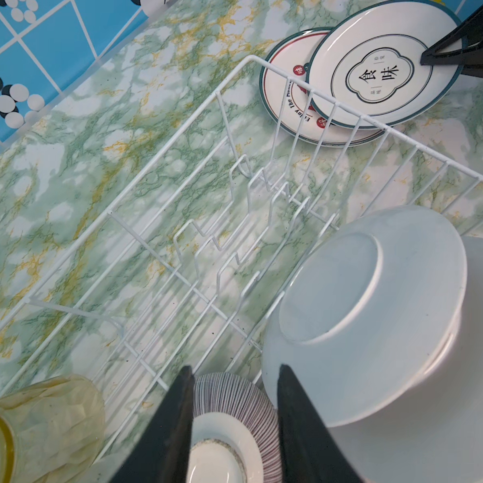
Tell me whether the hand should shift up or down, as the wrist camera sees it, to point at the striped bowl seen at [231, 401].

down

would 4 centimetres of forward travel leave the gripper short of the striped bowl seen at [231, 401]
Yes or no?

Yes.

